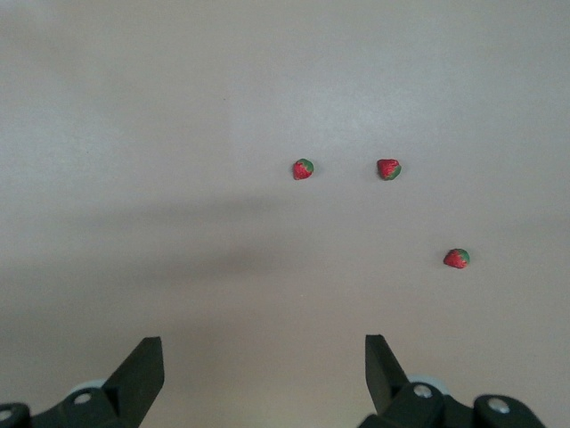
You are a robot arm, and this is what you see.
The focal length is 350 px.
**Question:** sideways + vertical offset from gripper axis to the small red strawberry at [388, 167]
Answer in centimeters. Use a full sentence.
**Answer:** The sideways and vertical offset from the gripper's axis to the small red strawberry at [388, 167] is 17.6 cm to the right and 9.1 cm up.

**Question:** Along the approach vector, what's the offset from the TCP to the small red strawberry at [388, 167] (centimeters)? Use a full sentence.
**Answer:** To be level with the small red strawberry at [388, 167], the gripper must still advance 39.5 cm.

